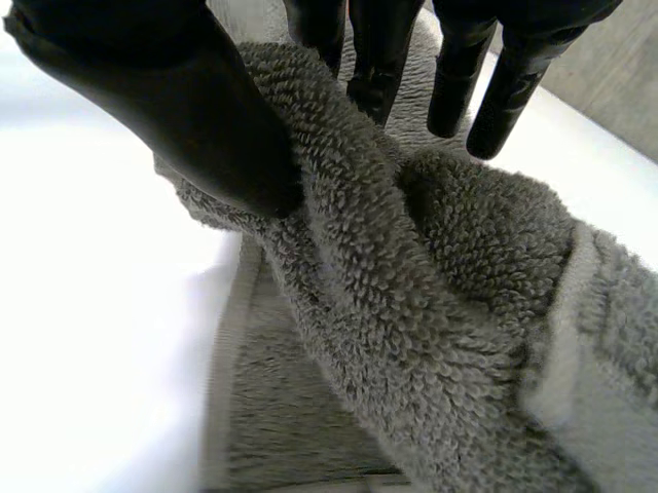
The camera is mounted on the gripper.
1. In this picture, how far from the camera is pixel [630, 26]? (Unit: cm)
That's 57.4 centimetres.
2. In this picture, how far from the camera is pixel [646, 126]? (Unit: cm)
That's 58.2 centimetres.
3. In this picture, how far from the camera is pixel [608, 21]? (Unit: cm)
That's 59.2 centimetres.
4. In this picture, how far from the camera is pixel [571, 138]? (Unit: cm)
That's 56.3 centimetres.
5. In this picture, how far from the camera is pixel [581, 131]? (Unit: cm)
That's 58.7 centimetres.
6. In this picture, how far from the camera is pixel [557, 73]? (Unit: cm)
That's 65.9 centimetres.
